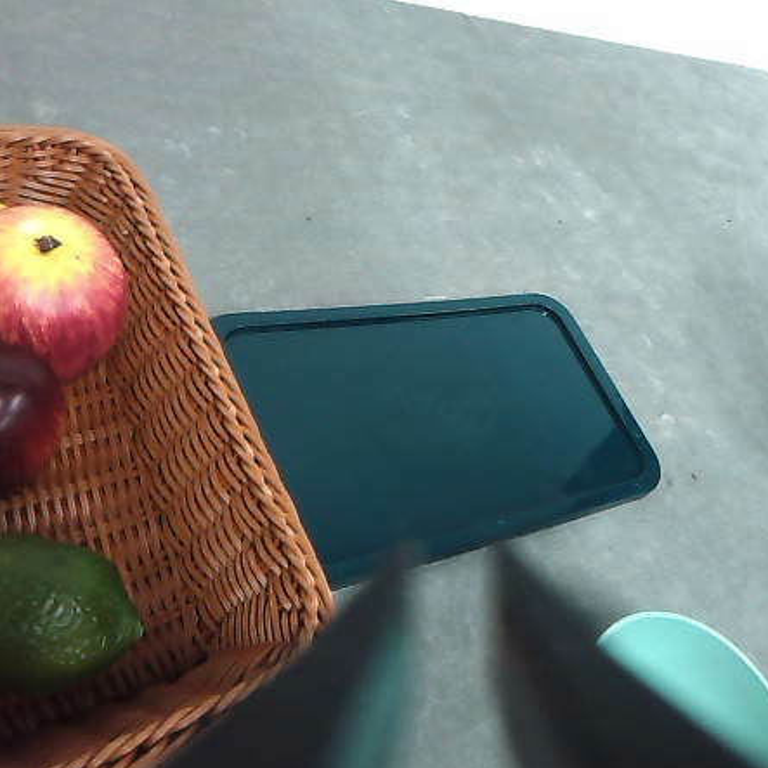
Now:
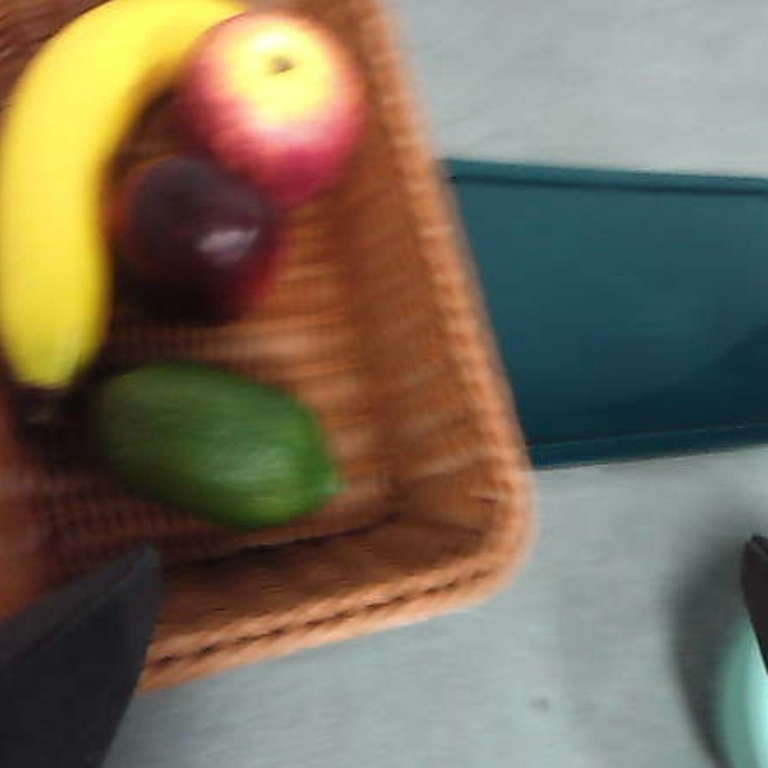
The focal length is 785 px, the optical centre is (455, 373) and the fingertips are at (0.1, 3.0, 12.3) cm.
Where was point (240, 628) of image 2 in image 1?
out of view
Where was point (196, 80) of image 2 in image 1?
out of view
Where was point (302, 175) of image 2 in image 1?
[79, 340]
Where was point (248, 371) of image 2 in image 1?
[41, 541]
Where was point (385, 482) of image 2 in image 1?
[194, 622]
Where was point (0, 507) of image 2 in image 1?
out of view
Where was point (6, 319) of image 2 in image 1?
out of view
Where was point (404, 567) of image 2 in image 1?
[210, 692]
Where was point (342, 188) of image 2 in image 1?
[127, 351]
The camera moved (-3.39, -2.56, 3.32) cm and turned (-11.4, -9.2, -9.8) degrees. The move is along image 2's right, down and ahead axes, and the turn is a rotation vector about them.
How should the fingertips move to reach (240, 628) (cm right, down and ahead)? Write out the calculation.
In image 1: out of view, so can't triangulate
Depth ≈ 23.8 cm
Right of the camera = (x - centre x) * depth / focal length = (240 - 455) * 23.8 / 785 = -6.5 cm
Down from the camera = (y - centre y) * depth / focal length = (628 - 373) * 23.8 / 785 = 7.7 cm
Offset = (right, down, depth) - fingertips = (-6.5, 7.7, 23.8) - (0.1, 3.0, 12.3) = (-6.6, 4.7, 11.5) cm
Between the fingers? no
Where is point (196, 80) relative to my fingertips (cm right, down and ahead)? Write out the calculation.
In image 1: out of view, so can't triangulate
Depth ≈ 29.0 cm
Right of the camera = (x - centre x) * depth / focal length = (196 - 455) * 29.0 / 785 = -9.6 cm
Down from the camera = (y - centre y) * depth / focal length = (80 - 373) * 29.0 / 785 = -10.8 cm
Offset = (right, down, depth) - fingertips = (-9.6, -10.8, 29.0) - (0.1, 3.0, 12.3) = (-9.7, -13.8, 16.7) cm
Between the fingers? no
